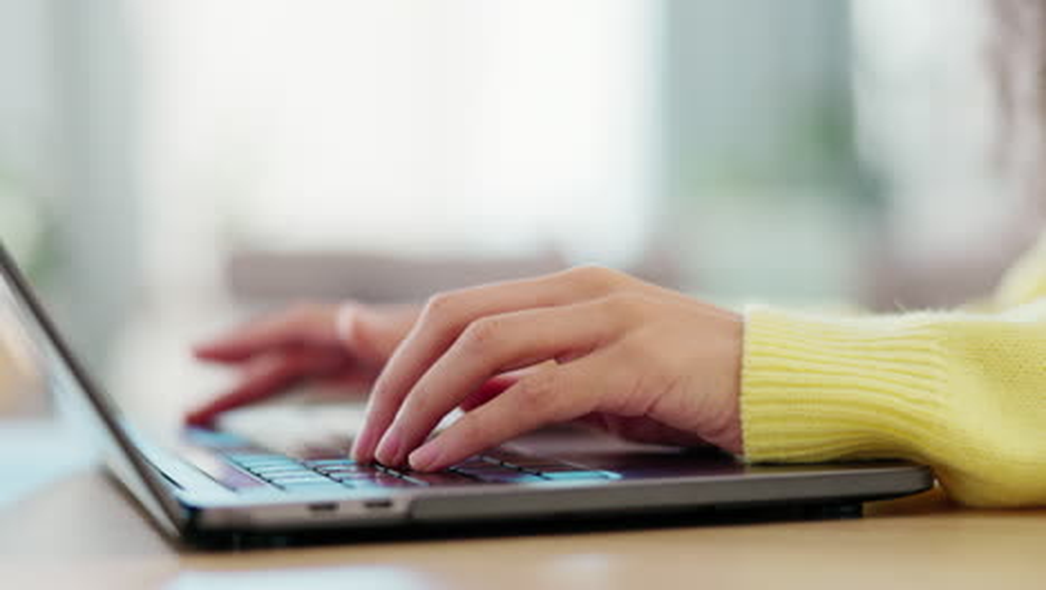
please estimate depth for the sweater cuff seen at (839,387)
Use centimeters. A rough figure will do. 59
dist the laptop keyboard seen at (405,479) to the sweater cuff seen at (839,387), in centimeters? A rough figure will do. 14
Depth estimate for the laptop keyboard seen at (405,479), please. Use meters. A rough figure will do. 0.55
